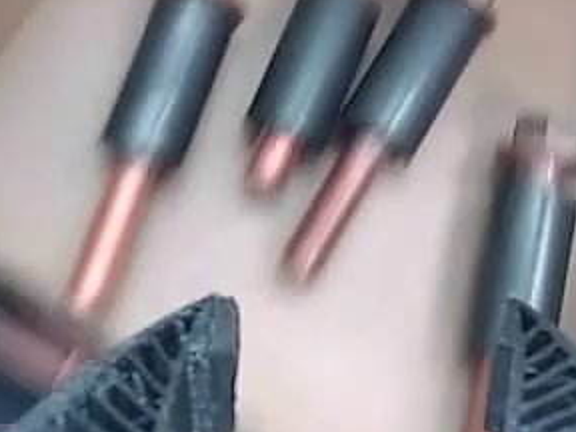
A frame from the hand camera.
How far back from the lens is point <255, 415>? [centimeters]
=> roughly 19.2 centimeters
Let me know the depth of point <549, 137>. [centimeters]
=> roughly 20.5 centimeters
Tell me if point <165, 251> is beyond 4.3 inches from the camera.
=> yep
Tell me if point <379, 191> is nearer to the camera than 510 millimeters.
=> yep
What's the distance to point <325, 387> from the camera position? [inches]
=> roughly 7.7 inches
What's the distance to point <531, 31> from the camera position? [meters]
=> roughly 0.218 meters
